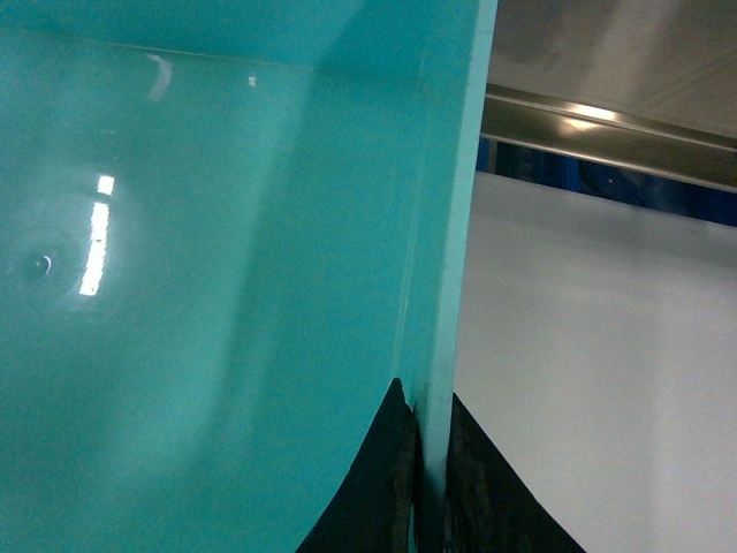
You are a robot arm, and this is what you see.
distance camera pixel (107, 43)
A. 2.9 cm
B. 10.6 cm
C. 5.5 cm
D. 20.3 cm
D
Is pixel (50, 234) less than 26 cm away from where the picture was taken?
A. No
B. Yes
B
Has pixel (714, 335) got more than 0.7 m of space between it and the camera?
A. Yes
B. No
B
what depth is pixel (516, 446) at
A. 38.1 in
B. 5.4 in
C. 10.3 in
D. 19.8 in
C
